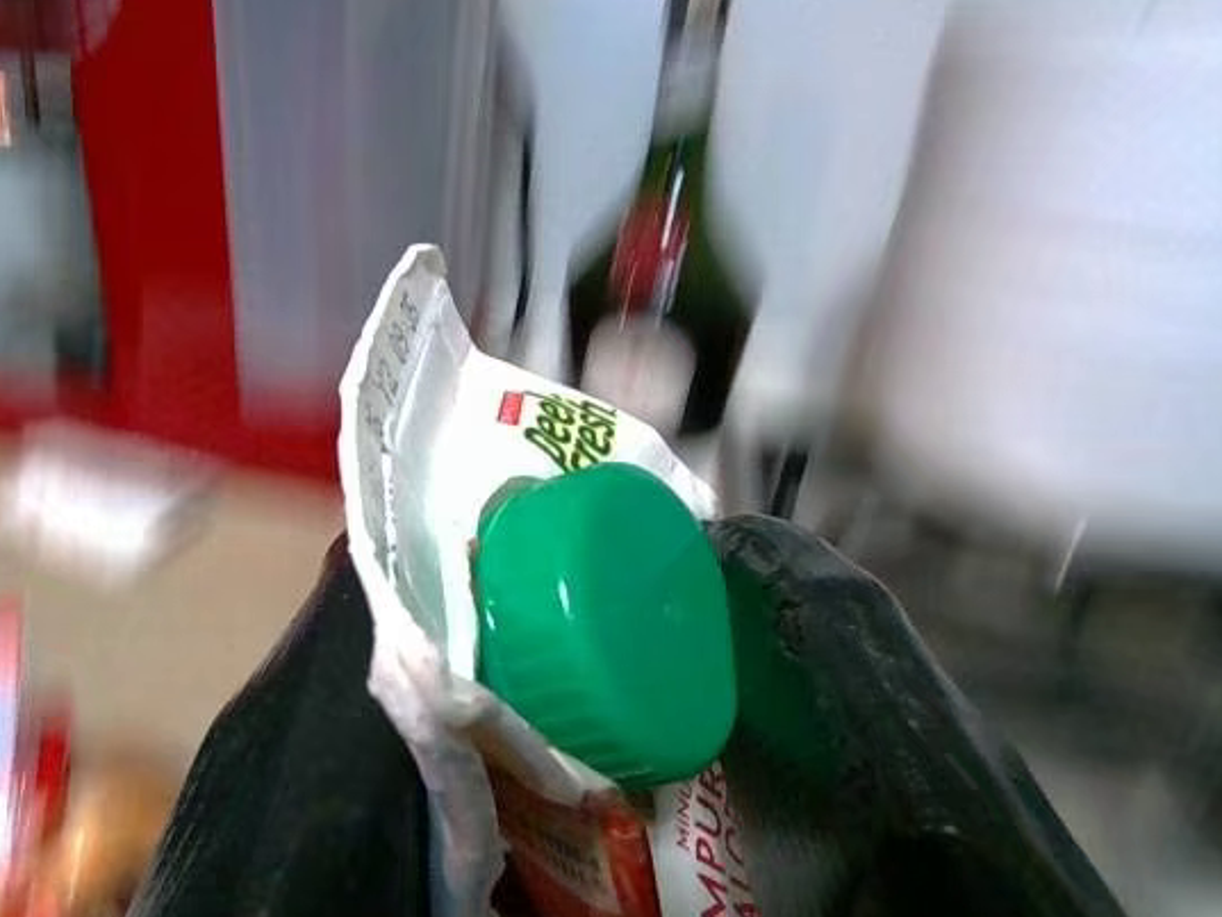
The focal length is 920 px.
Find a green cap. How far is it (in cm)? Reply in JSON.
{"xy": [595, 569], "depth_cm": 7.3}
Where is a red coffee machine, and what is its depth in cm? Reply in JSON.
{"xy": [287, 114], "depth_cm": 34.2}
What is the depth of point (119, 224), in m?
0.365
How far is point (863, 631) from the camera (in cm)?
6.8
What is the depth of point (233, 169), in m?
0.347
